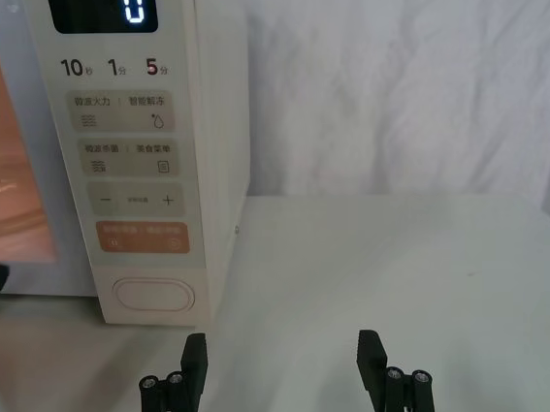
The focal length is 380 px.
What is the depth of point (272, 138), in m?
0.56
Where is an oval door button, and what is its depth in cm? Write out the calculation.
Location: (153, 294)
Edges: (113, 292), (194, 296)
Span in pixels = sqrt((194 - 113)**2 + (296 - 292)**2) = 81 px
Physical span ~ 5.6 cm
Distance from the camera = focal length * physical span / span in pixels = 380 * 5.6 / 81 = 26.3 cm
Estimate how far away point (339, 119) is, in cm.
54.6
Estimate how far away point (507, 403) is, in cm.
23.4
